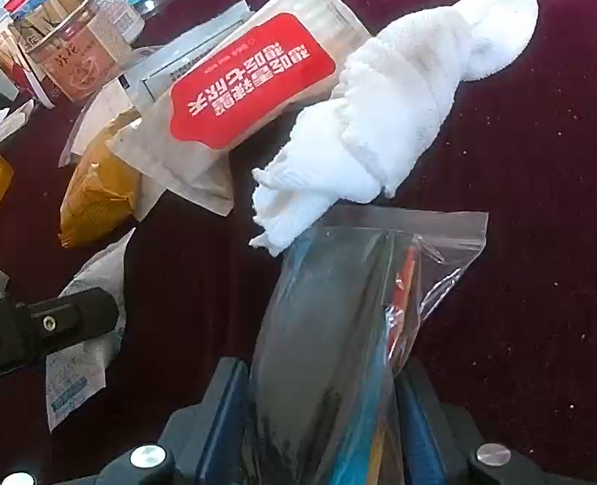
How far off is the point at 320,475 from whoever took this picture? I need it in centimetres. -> Estimated at 9.3 centimeters.
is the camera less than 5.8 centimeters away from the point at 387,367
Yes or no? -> no
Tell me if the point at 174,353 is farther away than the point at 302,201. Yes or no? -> yes
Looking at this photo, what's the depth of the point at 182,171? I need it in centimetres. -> The depth is 19.1 centimeters.
